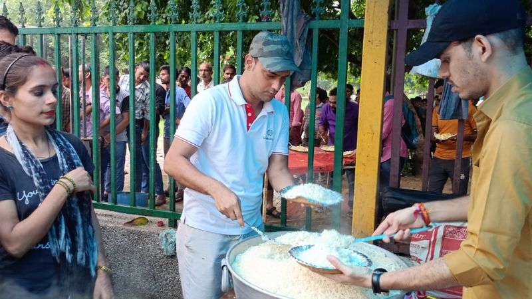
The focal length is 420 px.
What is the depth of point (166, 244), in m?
4.328
